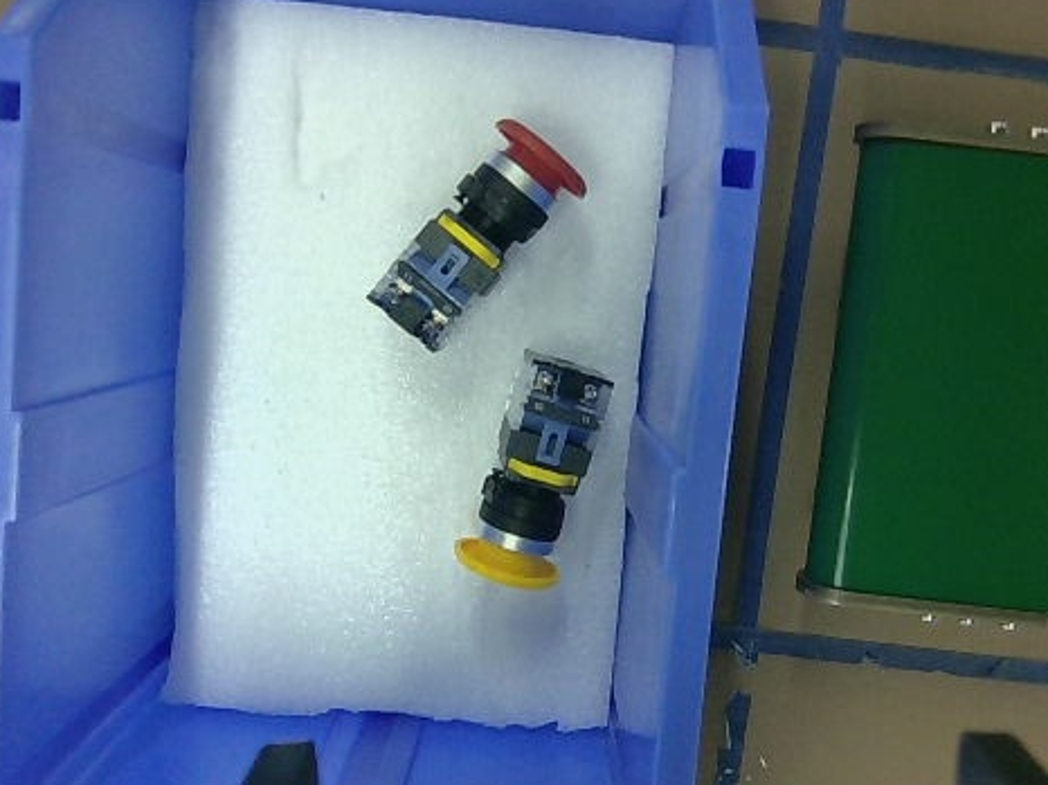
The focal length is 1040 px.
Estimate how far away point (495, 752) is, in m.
0.379
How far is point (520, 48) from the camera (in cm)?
37.9
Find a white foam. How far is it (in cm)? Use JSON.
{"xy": [333, 441], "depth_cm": 38.5}
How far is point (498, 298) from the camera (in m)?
0.385
